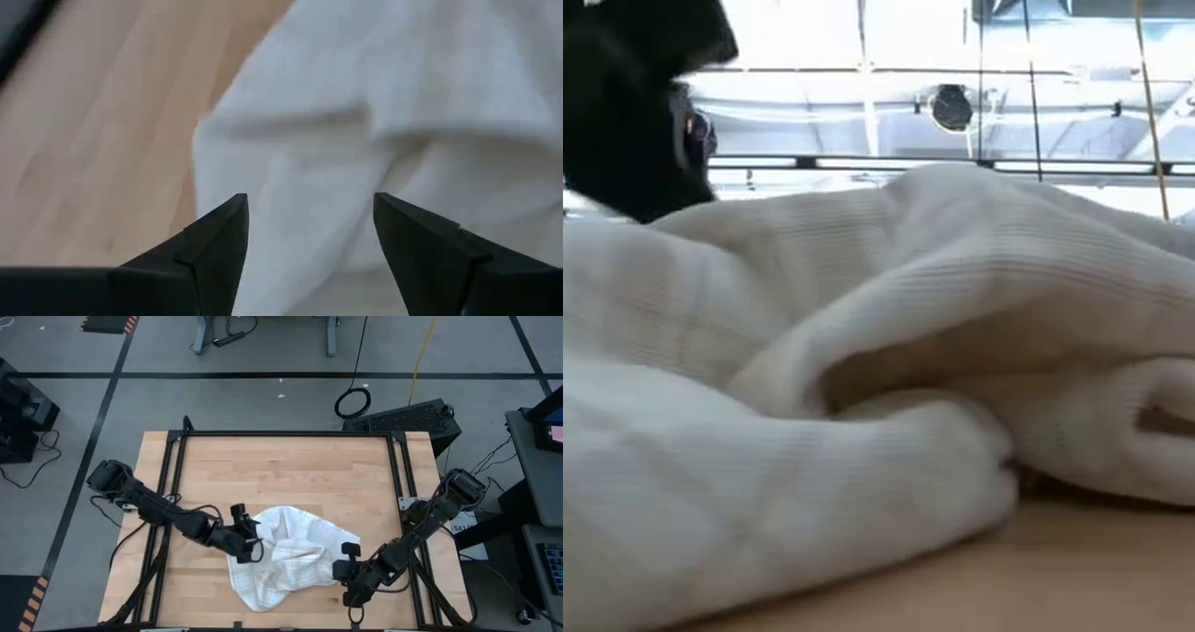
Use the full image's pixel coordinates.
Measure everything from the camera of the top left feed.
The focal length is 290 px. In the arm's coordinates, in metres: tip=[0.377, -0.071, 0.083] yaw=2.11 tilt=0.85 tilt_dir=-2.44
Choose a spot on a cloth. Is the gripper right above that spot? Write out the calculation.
Cloth: pixel (369, 114)
Going straight down, the gripper lands at: (324, 253)
Offset right in the image ≈ 0.044 m
Offset up in the image ≈ 0.104 m
Image right, in the arm's axes = (cos(yaw), sin(yaw)) = (cos(2.11), sin(2.11)) = (-0.513, 0.858)
Image up, in the arm's axes = (-sin(yaw), cos(yaw)) = (-0.858, -0.513)
Move = offset right × image right + offset up × image up = 0.044 × (-0.513, 0.858) + 0.104 × (-0.858, -0.513) = (-0.112, -0.016) m
Target = tip + move = (0.377, -0.071) + (-0.112, -0.016) = (0.265, -0.087) m
Length of the move = √((-0.112)² + (-0.016)²) = 0.113 m
Lined up (within 0.02 m)? 0.113 ≥ 0.02, so no
